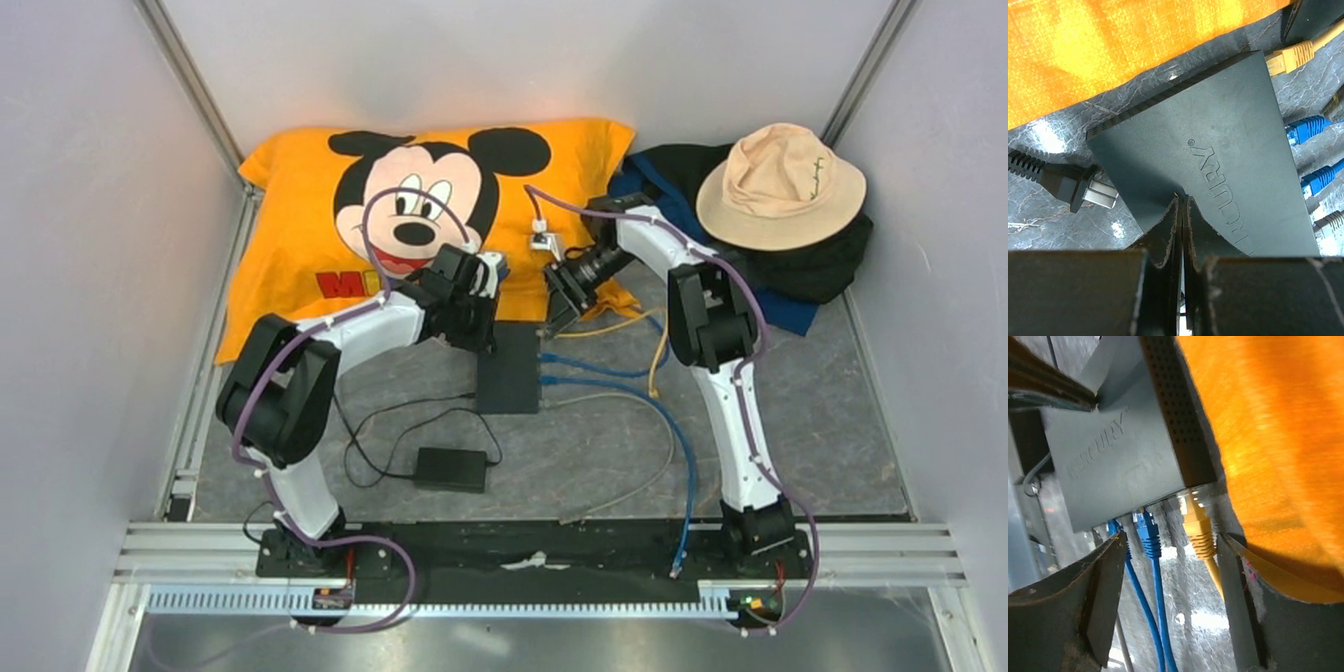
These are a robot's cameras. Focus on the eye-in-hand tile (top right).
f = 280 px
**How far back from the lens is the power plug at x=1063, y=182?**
13.4 centimeters

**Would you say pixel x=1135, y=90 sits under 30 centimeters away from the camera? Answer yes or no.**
yes

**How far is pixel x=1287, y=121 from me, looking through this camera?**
18.4 centimeters

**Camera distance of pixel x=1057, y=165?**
14.5 centimeters

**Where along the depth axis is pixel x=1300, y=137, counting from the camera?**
17.0 centimeters

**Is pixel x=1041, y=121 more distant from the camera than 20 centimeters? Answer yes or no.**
no

